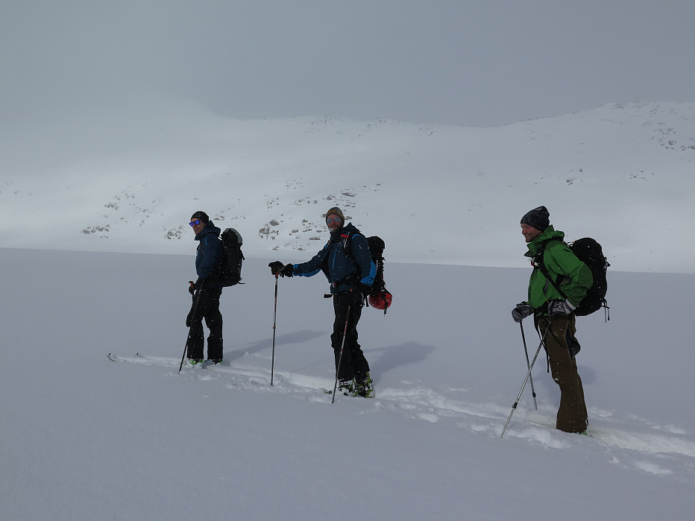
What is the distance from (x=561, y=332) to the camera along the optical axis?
4173mm

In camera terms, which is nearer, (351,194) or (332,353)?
(332,353)

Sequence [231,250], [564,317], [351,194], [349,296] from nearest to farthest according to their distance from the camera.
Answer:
[564,317]
[349,296]
[231,250]
[351,194]

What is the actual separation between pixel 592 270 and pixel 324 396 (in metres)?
2.94

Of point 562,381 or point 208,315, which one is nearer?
point 562,381

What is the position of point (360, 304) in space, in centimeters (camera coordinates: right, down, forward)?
(15, 50, 502)

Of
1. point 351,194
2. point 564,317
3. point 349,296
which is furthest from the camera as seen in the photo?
point 351,194

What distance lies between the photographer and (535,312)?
175 inches

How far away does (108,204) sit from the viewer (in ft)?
158

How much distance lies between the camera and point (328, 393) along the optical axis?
16.2 feet

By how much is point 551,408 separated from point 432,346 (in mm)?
2794

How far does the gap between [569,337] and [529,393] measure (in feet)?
4.34

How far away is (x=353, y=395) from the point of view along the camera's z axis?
4965 mm

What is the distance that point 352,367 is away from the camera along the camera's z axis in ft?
16.6

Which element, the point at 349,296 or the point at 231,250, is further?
the point at 231,250

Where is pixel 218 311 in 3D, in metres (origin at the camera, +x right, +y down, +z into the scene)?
(-1.81, 0.71, 6.11)

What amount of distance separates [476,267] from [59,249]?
1318 inches

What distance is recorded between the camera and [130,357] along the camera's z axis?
5987 mm

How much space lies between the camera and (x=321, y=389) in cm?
515

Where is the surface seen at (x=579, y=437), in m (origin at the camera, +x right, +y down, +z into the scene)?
(2.05, 1.56, 3.90)

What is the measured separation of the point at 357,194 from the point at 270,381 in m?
36.1

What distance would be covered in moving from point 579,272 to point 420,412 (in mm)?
2015

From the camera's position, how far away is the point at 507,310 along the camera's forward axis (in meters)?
10.9
